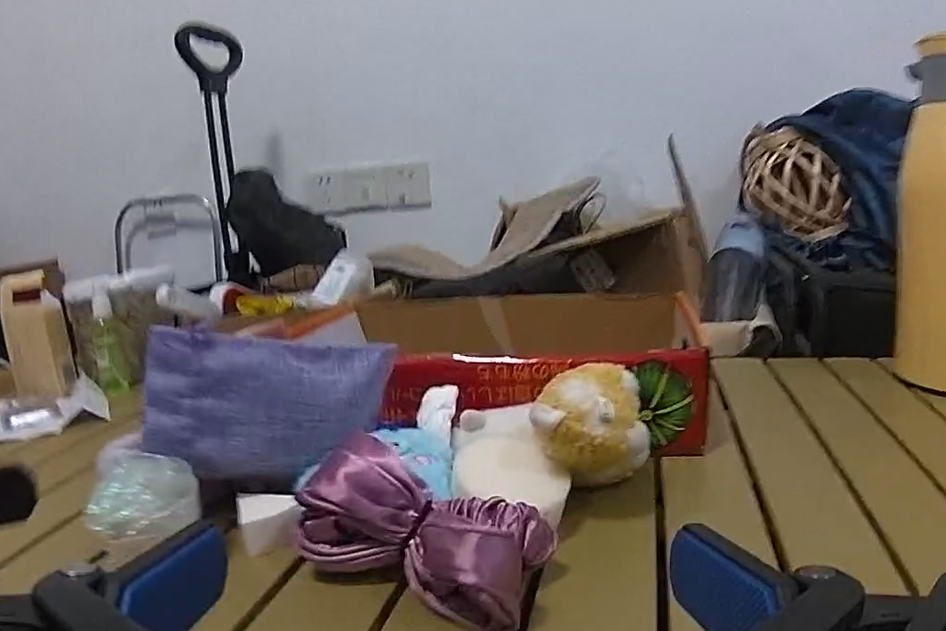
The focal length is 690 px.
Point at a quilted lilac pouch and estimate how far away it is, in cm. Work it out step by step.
Pixel: (233, 407)
Endpoints: (260, 479), (272, 339)
Apparent span = √((272 − 260)² + (479 − 339)²) = 141 px
Real span ≈ 7.6 cm
Distance from the camera = focal length × real span ÷ apparent span = 690 × 7.6 ÷ 141 = 37.2 cm
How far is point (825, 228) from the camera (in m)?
0.92
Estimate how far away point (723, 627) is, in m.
0.10
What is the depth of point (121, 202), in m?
1.41
